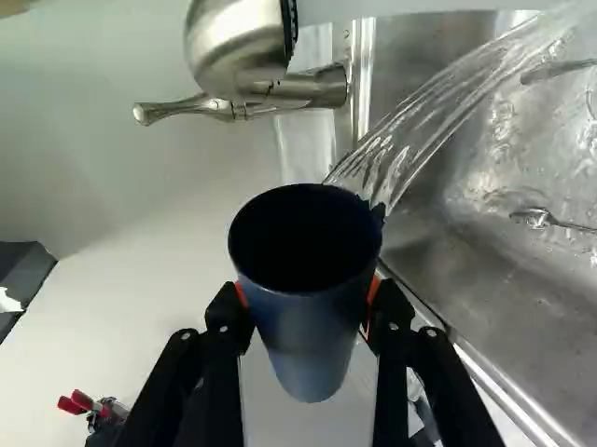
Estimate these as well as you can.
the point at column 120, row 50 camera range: 11.6 in
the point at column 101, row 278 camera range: 17.1 in
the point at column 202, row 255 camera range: 19.7 in
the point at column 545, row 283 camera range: 12.5 in
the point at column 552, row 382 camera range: 9.0 in
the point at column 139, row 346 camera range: 21.7 in
